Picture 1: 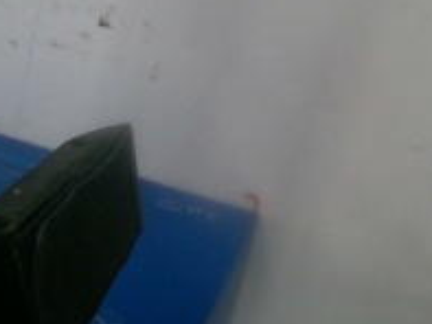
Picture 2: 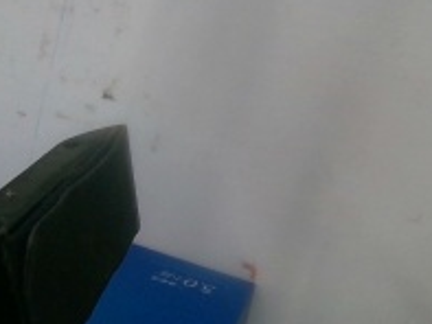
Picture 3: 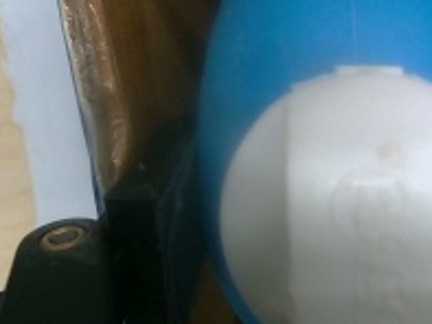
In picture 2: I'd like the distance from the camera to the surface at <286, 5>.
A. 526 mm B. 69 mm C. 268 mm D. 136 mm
C.
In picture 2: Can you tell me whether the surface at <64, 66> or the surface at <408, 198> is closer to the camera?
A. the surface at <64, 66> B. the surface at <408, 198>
B.
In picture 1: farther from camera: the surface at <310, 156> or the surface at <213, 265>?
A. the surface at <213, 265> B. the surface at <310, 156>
B.
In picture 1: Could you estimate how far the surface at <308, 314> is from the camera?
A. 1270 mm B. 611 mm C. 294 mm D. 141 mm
C.
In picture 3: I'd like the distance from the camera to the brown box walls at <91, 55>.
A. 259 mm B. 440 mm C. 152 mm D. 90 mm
D.
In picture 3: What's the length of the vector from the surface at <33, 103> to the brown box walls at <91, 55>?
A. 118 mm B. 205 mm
B.
